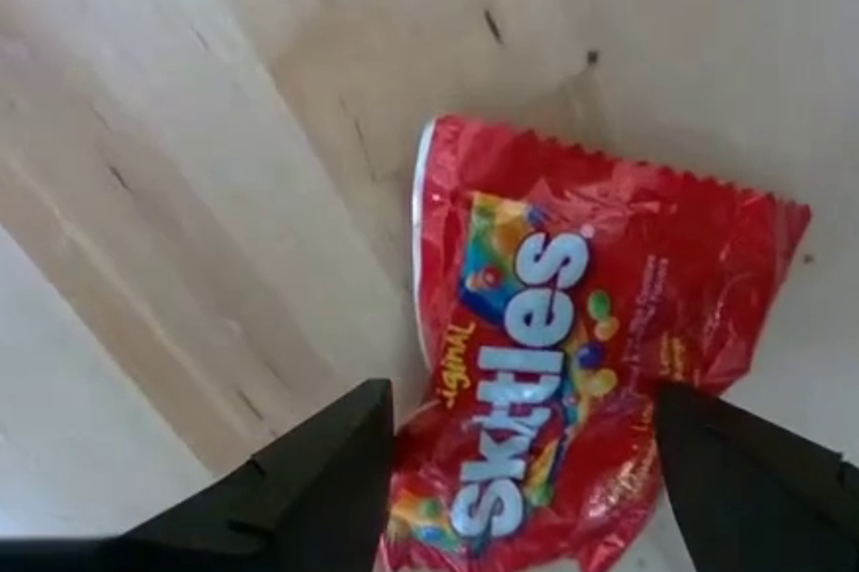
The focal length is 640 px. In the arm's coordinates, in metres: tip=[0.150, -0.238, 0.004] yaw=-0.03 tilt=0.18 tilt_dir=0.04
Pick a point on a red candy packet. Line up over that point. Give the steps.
Red candy packet: pixel (602, 262)
Going straight down, the gripper lands at: (528, 408)
Offset right in the image ≈ 0.011 m
Offset up in the image ≈ 0.025 m
Image right, in the arm's axes = (cos(yaw), sin(yaw)) = (cos(-0.03), sin(-0.03)) = (1.000, -0.030)
Image up, in the arm's axes = (-sin(yaw), cos(yaw)) = (0.030, 1.000)
Move = offset right × image right + offset up × image up = 0.011 × (1.000, -0.030) + 0.025 × (0.030, 1.000) = (0.012, 0.025) m
Target = tip + move = (0.150, -0.238) + (0.012, 0.025) = (0.162, -0.213) m
Distance to move = √(0.012² + 0.025²) = 0.028 m
Lined up before the move (within 0.02 m)? 0.028 ≥ 0.02, so no
